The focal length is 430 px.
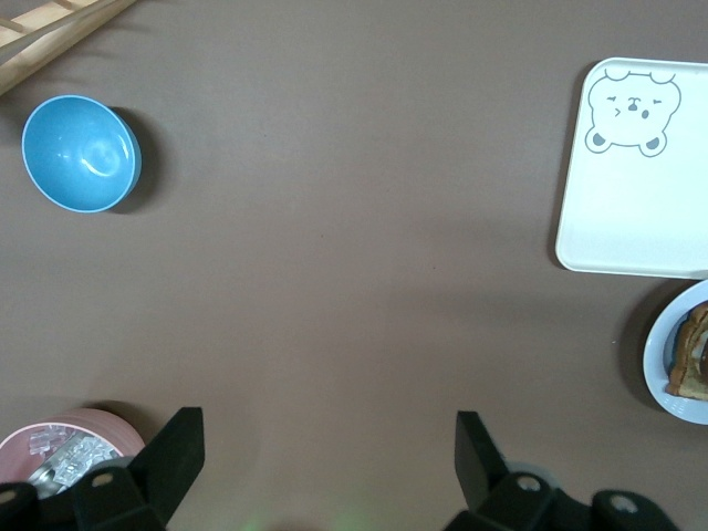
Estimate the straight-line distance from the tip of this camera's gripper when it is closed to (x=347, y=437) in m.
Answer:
0.51

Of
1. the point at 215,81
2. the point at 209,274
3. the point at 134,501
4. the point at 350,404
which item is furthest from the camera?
the point at 350,404

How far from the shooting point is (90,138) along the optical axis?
538 mm

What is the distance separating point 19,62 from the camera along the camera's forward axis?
51.8 cm

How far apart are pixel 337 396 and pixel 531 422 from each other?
0.29m

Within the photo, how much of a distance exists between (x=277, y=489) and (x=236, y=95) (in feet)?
1.88

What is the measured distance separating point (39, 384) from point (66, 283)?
0.544 ft

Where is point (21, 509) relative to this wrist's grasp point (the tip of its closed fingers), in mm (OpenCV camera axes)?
(-64, -9, -70)

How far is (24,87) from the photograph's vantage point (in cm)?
53.8

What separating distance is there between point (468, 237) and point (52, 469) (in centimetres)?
67.3

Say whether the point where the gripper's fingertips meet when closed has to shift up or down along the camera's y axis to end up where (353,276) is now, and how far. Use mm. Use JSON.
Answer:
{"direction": "up", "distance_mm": 55}

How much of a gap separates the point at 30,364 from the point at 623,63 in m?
0.90

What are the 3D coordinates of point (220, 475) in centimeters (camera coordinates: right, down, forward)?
(-21.1, 31.5, 65.6)

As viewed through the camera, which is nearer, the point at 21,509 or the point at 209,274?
the point at 21,509

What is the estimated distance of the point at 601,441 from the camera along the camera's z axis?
64.0 centimetres

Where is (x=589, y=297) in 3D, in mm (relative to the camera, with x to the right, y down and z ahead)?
(321, 37, 591)

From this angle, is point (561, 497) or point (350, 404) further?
point (350, 404)

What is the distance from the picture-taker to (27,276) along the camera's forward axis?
1.938 feet

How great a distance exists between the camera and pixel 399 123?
54.4cm

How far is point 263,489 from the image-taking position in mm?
661

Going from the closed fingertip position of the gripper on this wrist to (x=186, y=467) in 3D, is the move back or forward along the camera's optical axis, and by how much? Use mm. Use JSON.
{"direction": "back", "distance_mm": 29}

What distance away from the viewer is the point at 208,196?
56.5 cm

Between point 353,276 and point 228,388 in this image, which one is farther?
point 228,388

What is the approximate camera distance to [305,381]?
0.62 meters

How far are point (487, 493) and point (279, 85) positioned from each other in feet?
1.74

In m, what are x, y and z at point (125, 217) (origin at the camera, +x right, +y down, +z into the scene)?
(-0.311, -0.071, 0.572)

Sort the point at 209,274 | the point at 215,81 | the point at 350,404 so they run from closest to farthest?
the point at 215,81 < the point at 209,274 < the point at 350,404
